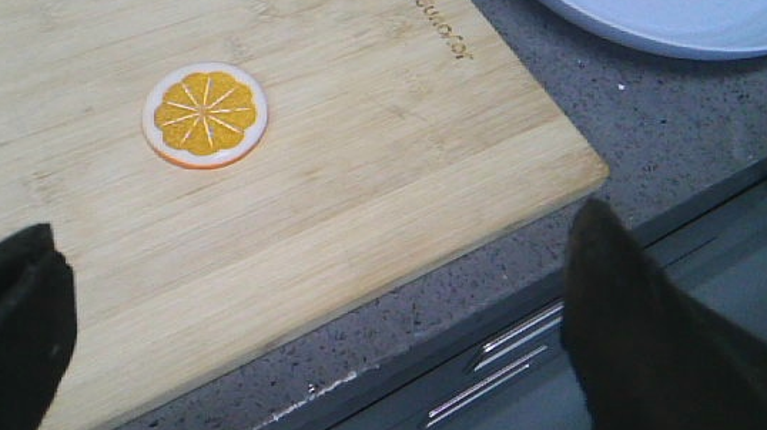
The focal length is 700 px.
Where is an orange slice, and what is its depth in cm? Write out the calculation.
Location: (204, 111)
Edge pixels: (143, 115), (267, 115)
Size in pixels = 267 - 143 = 124 px
Real size ≈ 5.6 cm
Distance from the camera = focal length × real size / size in pixels = 700 × 5.6 / 124 = 31.6 cm
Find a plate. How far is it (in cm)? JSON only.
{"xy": [717, 3], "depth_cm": 40.4}
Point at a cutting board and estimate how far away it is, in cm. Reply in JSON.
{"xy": [414, 143], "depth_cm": 32.6}
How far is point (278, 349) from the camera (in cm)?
28.1
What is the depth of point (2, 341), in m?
0.082
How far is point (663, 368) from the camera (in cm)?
7.9
